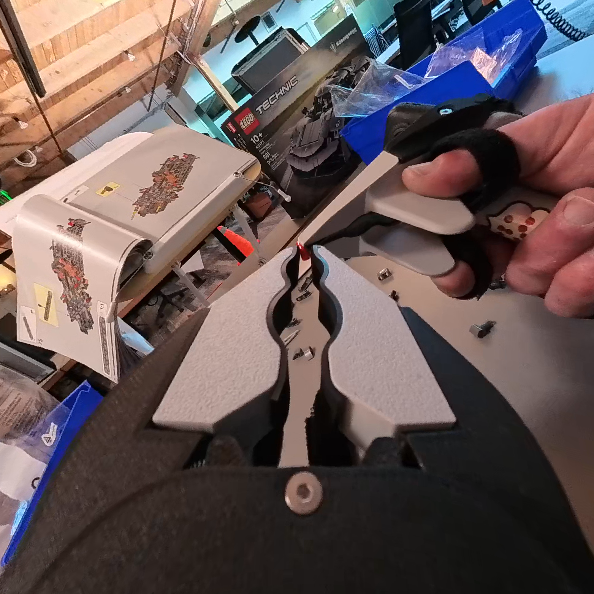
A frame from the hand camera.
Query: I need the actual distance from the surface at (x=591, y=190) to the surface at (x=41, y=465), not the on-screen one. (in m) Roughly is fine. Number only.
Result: 0.48
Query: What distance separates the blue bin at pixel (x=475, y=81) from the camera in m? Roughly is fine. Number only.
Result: 0.40
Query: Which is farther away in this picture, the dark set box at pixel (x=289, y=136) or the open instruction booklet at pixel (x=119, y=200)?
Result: dark set box
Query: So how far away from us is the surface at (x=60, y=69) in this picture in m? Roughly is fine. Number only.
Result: 4.35
